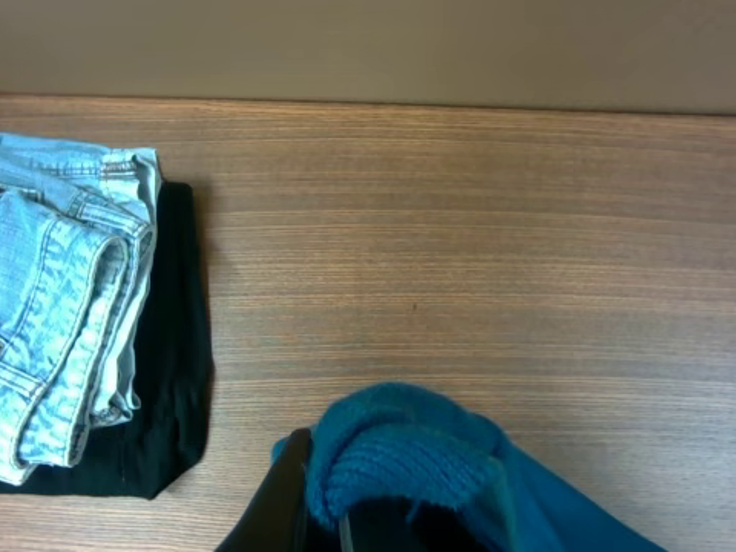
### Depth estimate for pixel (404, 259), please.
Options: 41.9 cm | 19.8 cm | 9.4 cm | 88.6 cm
41.9 cm

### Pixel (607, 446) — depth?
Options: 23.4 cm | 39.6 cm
39.6 cm

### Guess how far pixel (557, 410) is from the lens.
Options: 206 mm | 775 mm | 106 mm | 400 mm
400 mm

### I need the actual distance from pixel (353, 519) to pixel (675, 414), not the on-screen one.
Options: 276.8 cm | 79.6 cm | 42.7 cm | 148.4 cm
42.7 cm

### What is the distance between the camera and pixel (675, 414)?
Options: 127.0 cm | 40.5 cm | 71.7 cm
40.5 cm

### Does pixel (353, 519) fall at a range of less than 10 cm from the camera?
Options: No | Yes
Yes

